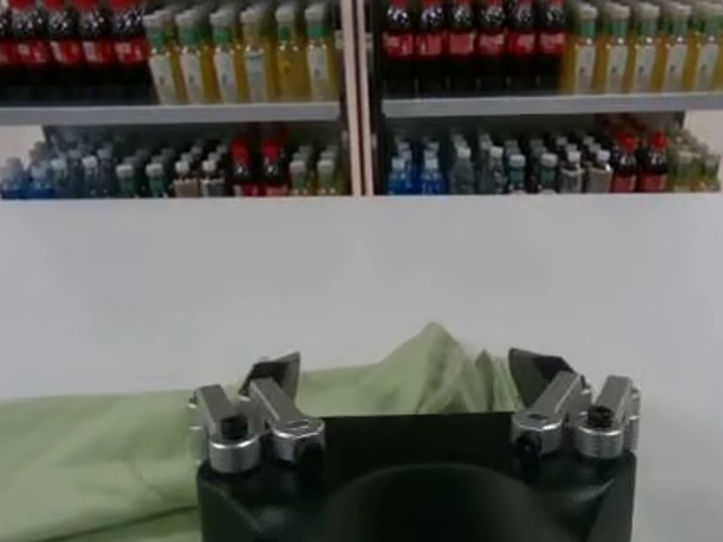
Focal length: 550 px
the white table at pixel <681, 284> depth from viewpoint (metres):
0.38
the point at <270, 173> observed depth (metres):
1.38
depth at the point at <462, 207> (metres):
0.51
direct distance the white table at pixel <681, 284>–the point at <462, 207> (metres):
0.20
